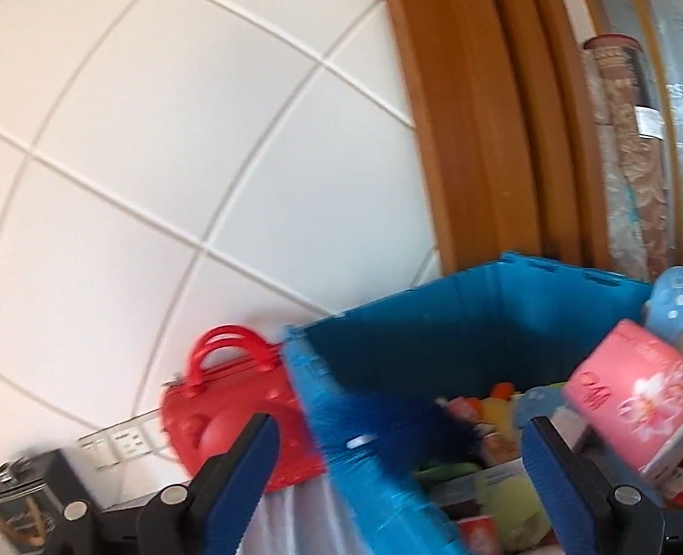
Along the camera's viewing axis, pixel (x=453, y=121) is 63.6 cm out.
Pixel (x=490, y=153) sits 65.8 cm from the camera.
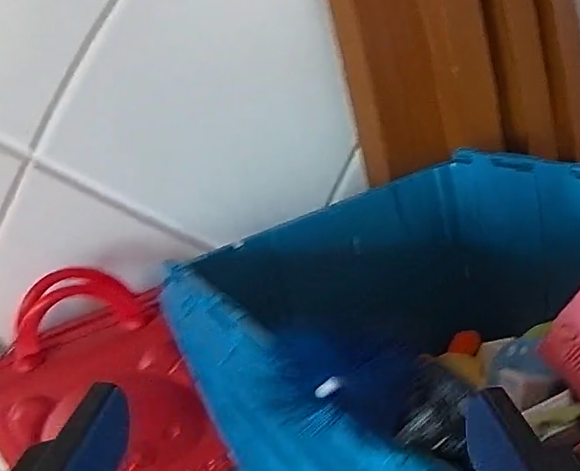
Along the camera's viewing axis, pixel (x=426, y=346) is 66.9 cm out.
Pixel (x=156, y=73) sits 65.6 cm from the camera.
